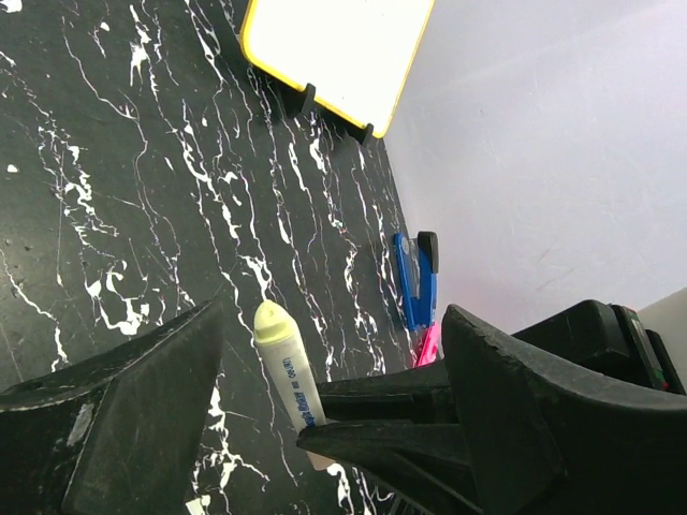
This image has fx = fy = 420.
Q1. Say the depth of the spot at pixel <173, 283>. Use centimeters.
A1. 28.6 cm

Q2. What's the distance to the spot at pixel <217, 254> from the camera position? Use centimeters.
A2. 32.7 cm

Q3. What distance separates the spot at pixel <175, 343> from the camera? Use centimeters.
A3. 10.9 cm

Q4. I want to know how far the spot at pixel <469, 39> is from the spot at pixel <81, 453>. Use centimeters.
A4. 72.8 cm

